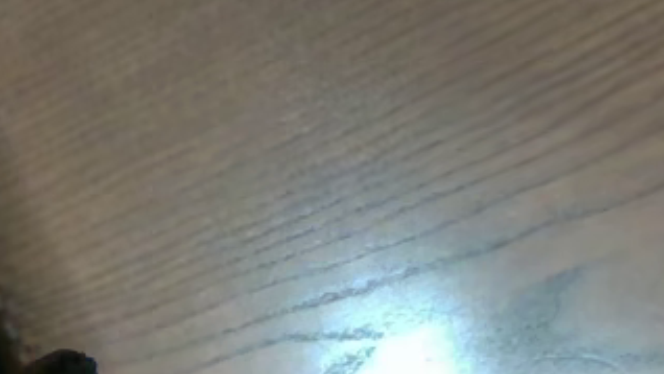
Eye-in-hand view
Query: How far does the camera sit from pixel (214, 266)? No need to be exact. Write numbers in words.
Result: Two hundred fifty-two millimetres
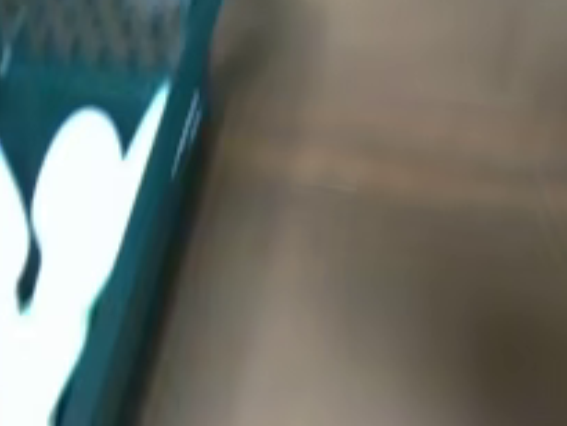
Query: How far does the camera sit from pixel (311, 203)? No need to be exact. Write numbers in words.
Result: Three hundred sixty-nine millimetres
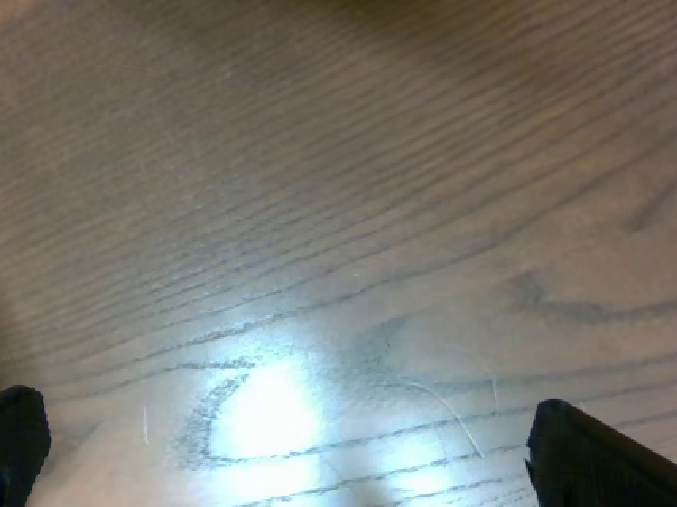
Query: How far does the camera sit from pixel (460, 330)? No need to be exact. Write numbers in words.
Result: Two hundred thirty-six millimetres
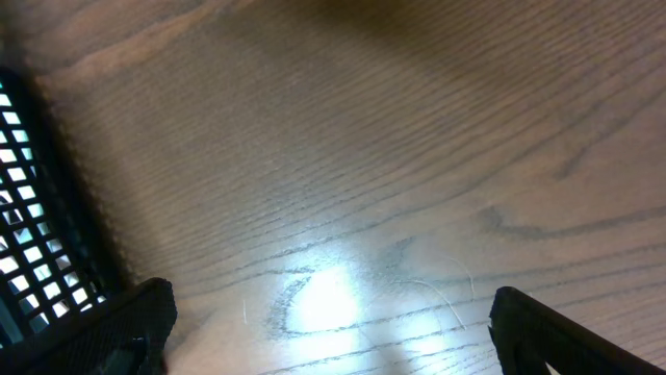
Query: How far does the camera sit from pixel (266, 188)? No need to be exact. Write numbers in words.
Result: Two hundred thirty-four millimetres
